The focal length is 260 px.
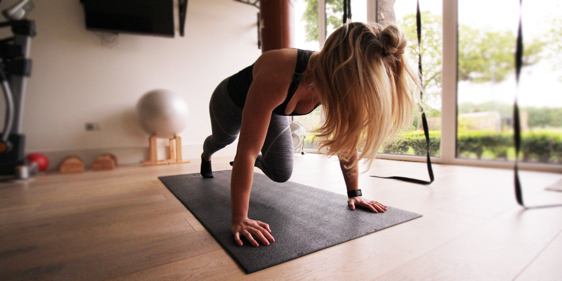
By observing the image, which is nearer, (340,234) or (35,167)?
(340,234)

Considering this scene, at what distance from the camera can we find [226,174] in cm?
192

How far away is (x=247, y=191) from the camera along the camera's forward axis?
0.79 m

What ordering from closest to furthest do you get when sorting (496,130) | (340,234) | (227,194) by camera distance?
1. (496,130)
2. (340,234)
3. (227,194)

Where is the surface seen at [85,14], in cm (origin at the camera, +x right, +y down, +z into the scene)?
(-187, -120, 250)

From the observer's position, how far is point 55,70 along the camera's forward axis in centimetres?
246

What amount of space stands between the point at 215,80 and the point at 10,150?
6.40ft

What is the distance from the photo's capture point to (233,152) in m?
3.37

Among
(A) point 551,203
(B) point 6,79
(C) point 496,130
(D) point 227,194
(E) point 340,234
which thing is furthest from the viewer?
(B) point 6,79

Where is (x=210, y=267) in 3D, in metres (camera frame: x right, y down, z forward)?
(-0.17, 0.31, 0.64)

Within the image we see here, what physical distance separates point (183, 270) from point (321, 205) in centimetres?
63

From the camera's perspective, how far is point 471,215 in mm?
935

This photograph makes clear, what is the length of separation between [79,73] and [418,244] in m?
3.13

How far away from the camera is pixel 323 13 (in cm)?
320

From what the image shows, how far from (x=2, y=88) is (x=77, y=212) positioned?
5.53 feet

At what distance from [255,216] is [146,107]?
202 cm

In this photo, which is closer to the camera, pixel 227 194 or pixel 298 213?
pixel 298 213

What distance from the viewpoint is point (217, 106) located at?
129cm

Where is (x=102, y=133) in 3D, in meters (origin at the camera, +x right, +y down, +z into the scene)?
(-1.80, -0.07, 2.64)

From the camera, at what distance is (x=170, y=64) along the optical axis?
2.98 meters

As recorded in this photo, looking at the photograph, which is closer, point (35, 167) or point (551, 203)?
point (551, 203)

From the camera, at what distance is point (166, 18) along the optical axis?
2824 mm

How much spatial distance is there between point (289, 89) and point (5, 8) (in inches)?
116
